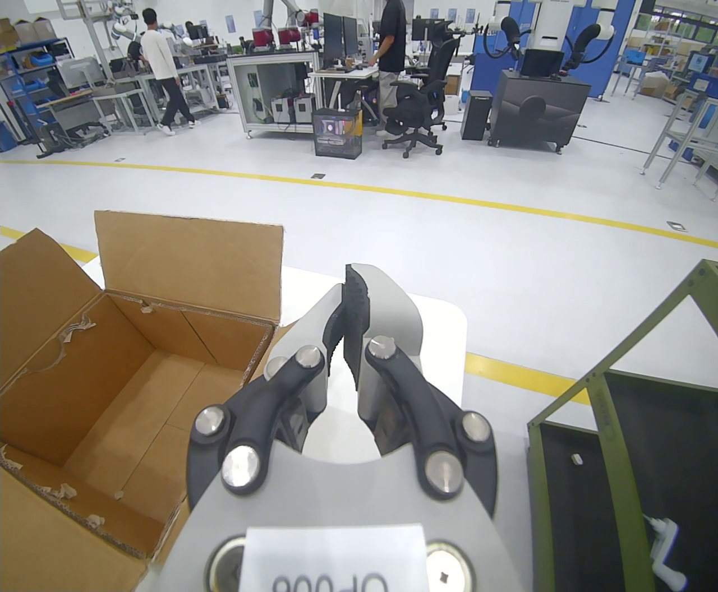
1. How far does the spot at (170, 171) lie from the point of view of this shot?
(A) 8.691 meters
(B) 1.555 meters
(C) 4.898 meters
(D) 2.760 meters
(D) 2.760 meters
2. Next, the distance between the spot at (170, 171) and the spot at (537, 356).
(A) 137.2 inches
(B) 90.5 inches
(A) 137.2 inches
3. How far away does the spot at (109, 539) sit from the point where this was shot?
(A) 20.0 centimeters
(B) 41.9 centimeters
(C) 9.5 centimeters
(A) 20.0 centimeters
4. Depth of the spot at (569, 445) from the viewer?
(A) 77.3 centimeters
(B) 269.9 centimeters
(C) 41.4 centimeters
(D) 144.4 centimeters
(A) 77.3 centimeters
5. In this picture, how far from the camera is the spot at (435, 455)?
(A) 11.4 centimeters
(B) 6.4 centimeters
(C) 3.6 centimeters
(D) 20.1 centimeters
(B) 6.4 centimeters
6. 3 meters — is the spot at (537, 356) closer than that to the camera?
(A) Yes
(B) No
(A) Yes
